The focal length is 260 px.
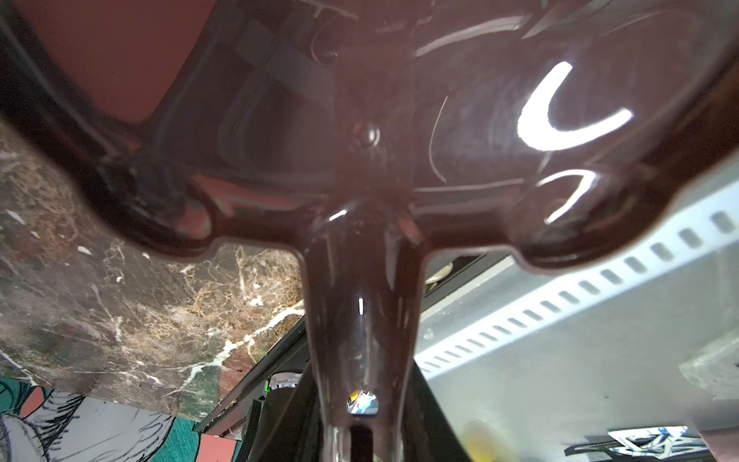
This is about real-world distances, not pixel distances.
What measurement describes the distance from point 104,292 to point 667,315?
14.14 inches

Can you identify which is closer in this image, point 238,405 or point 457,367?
point 457,367

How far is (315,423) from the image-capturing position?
63 millimetres

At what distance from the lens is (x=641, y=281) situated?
136mm

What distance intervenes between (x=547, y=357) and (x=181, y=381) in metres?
0.35

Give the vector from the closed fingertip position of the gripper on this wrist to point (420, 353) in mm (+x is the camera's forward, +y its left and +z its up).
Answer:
(106, -46, -43)

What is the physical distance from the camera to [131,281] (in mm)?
169

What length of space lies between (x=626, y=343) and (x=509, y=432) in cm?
20.9

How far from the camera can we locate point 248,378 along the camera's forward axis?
25.8 cm

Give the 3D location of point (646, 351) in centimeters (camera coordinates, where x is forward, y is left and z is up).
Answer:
(17.9, -19.6, -8.3)

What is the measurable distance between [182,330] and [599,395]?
1.178ft

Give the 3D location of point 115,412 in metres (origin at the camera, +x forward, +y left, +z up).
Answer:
(0.379, 0.361, -0.259)

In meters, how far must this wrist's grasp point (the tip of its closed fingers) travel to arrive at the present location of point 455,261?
0.08

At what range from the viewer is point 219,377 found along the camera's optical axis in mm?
263

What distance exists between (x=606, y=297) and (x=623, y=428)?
253 millimetres

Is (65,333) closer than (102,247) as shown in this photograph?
No

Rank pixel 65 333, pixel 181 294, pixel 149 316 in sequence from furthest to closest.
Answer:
pixel 65 333, pixel 149 316, pixel 181 294

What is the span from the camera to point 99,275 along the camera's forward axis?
0.547 feet

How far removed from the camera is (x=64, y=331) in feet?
0.72

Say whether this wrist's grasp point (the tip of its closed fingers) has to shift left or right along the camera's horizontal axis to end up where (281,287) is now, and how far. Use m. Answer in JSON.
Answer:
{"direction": "left", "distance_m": 0.050}

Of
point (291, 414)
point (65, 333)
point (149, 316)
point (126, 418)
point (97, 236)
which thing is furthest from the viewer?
point (126, 418)

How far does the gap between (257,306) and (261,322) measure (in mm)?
20

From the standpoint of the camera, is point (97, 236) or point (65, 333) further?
point (65, 333)

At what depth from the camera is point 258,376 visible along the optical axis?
25.1 centimetres

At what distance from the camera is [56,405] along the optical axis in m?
0.35

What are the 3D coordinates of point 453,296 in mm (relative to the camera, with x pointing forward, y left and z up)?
(156, -55, -41)

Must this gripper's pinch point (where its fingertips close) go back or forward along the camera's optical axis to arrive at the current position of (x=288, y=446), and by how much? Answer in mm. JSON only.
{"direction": "back", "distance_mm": 38}
